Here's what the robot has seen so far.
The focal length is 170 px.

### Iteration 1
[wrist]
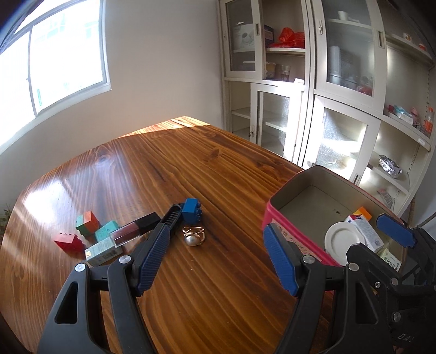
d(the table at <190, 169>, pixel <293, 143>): 93.7 cm
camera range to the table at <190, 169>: 40.3 cm
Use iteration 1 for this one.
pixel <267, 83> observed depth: 100.7 cm

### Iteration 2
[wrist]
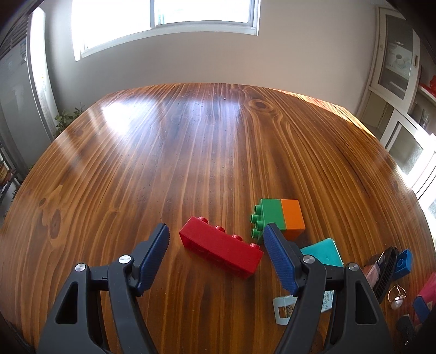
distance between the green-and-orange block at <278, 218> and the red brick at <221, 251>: 5.6 cm
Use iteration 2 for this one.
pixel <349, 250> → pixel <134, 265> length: 20.8 cm

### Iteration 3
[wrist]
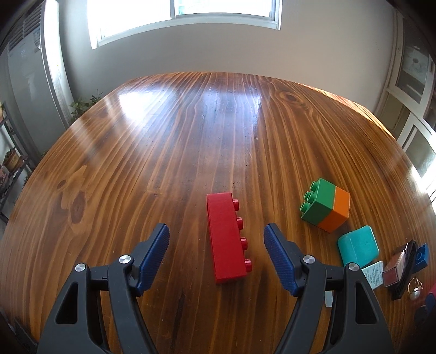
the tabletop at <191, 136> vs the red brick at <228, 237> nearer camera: the red brick
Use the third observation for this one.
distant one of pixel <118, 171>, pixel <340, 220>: pixel <118, 171>
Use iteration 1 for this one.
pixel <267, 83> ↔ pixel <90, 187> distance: 119.8 cm
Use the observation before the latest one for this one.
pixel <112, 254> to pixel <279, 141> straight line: 28.6 cm
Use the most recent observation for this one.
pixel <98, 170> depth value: 18.2 cm
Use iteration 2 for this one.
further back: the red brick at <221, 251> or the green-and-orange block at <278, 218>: the green-and-orange block
